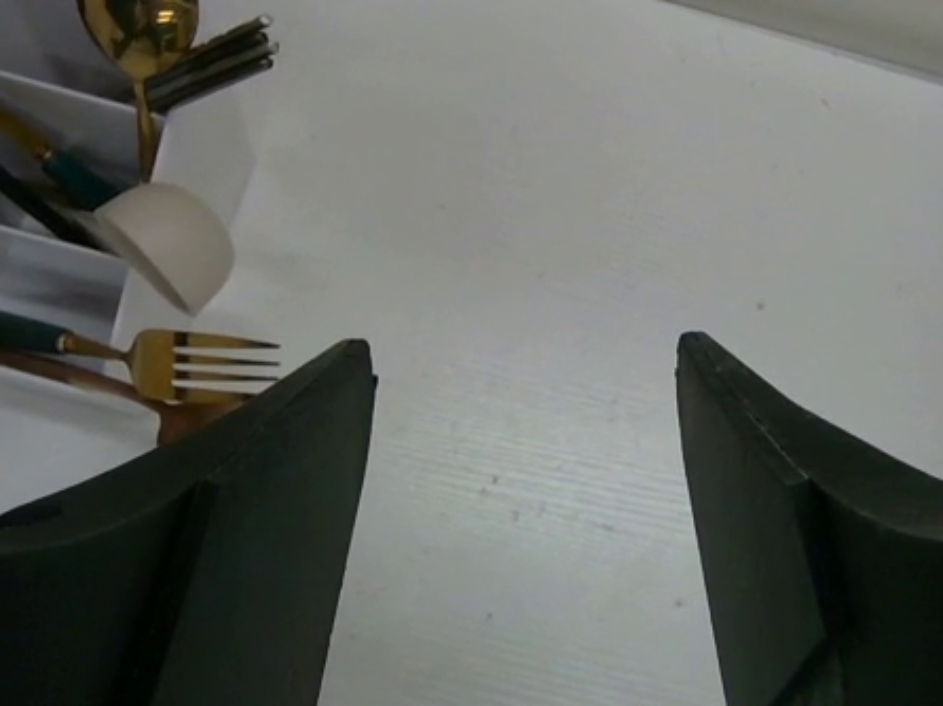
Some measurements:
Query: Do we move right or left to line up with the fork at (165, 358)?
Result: Left.
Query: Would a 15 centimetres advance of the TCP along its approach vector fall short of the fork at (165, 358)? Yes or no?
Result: No.
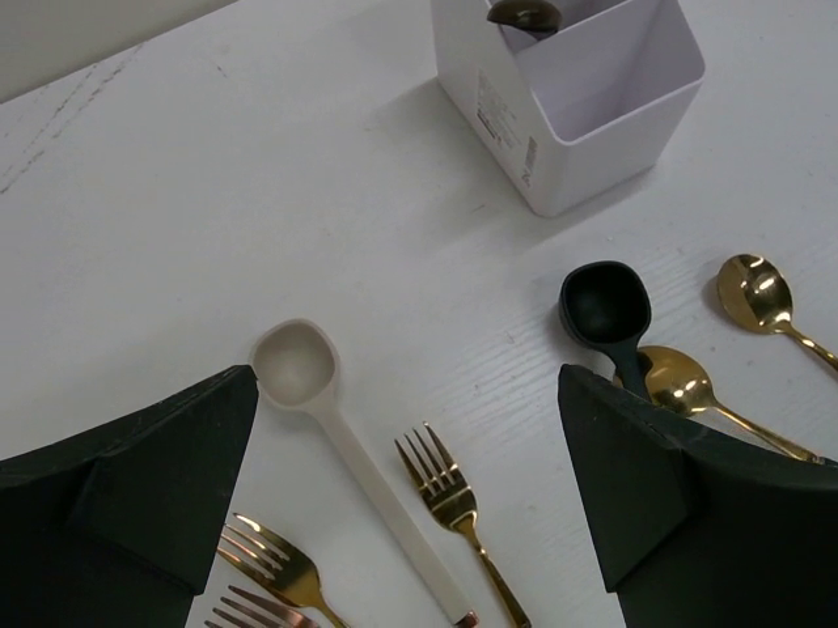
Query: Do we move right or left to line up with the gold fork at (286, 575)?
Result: Left.
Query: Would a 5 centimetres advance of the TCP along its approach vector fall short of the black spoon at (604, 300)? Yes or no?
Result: Yes.
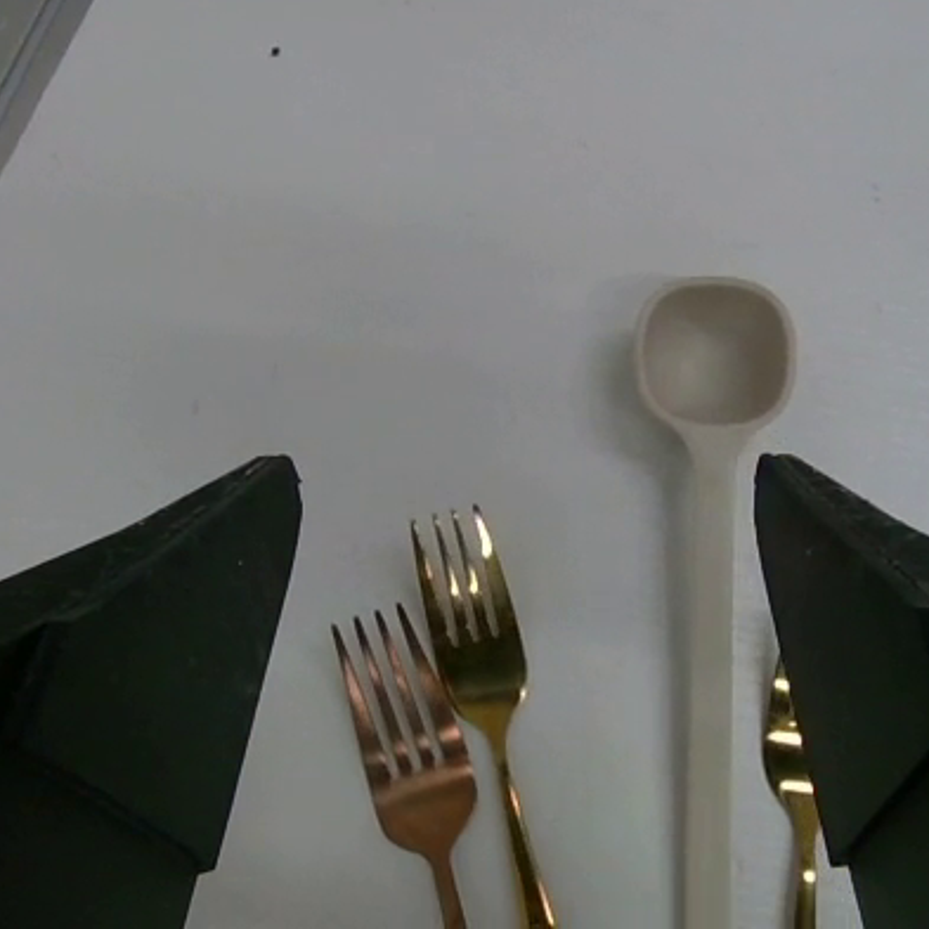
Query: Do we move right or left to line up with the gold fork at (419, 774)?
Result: Left.
